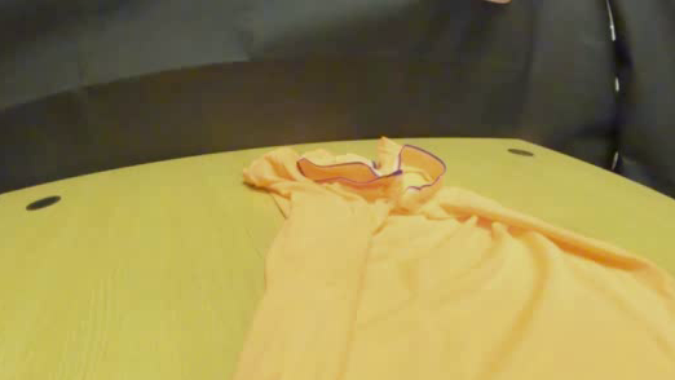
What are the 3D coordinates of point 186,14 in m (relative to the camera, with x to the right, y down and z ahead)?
(-0.276, -0.418, 0.728)

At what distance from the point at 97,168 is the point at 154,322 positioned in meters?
0.631

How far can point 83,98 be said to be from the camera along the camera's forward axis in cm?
69.6

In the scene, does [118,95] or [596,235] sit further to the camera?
[118,95]

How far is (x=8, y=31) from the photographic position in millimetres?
587

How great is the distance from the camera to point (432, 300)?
275 millimetres

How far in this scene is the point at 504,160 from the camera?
76.4cm

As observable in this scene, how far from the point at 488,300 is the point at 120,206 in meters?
0.488

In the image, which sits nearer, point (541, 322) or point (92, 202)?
point (541, 322)

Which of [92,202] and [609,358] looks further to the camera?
[92,202]

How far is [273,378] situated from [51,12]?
871mm

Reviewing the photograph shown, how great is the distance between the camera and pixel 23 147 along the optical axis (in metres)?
0.674

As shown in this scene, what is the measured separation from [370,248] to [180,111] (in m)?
0.596

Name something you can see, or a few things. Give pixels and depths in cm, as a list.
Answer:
- orange shirt (466,357): 21.8 cm
- wooden table (38,331): 23.8 cm

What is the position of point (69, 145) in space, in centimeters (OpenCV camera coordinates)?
(-52.9, -13.6, 71.3)

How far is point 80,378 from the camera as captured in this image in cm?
19.3

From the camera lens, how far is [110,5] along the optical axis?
66.8 centimetres

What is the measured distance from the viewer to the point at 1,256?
1.243ft
